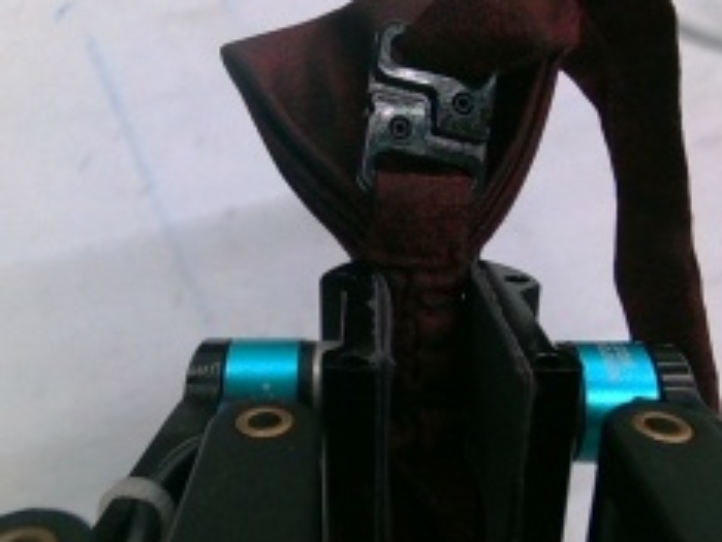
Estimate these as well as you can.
In this photo, does the metal clasp near x=432, y=125 lie less than 7 inches from the point the shot was taken from? (Y/N)

Y

Which of pixel x=540, y=246 and pixel x=484, y=168 is at the front, depth-wise?

pixel x=484, y=168

how far is pixel x=543, y=150 from the metal clasp near x=432, y=125 in real life
In inches, please. A rough figure will do. Spell it out.

six inches

please estimate depth for pixel x=450, y=249
In inches, please. A rough figure will do. Spell it out.

four inches

Give the range difference of pixel x=559, y=215 relative to pixel x=522, y=7. In inches, please. A rough figure will do. Spell it out.

five inches

What's the camera depth reading for pixel x=314, y=264? In inches, please. A rough figure will do. Spell it out.

eight inches

